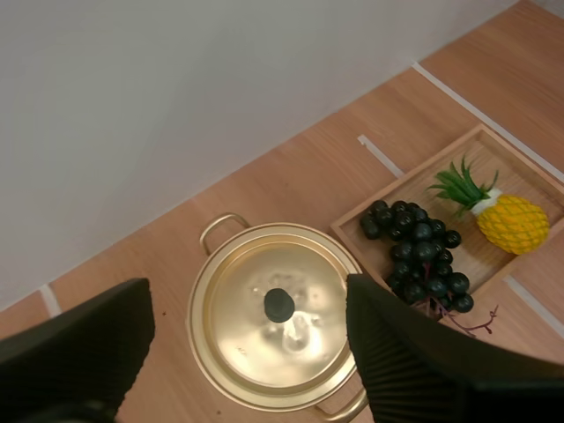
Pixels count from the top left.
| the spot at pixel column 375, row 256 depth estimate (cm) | 40 |
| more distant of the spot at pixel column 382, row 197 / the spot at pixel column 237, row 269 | spot at pixel column 382, row 197 |
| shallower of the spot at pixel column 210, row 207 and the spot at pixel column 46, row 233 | spot at pixel column 46, row 233 |
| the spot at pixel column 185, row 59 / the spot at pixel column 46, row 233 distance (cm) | 23 |
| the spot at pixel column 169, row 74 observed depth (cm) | 30 |
